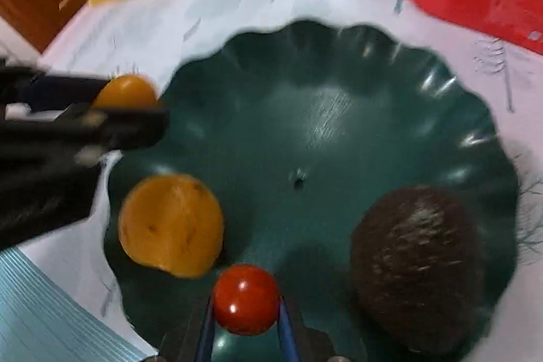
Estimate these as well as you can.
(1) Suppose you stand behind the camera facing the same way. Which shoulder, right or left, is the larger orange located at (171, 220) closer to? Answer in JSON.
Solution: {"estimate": "left"}
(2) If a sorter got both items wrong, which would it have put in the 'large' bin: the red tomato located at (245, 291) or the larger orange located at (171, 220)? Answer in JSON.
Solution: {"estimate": "the red tomato"}
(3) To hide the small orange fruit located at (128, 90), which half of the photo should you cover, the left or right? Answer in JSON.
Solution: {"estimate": "left"}
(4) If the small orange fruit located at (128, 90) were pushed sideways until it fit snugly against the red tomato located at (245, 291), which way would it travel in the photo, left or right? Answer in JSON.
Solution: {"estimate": "right"}
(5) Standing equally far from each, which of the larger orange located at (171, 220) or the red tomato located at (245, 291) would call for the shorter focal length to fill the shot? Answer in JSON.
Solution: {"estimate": "the larger orange"}
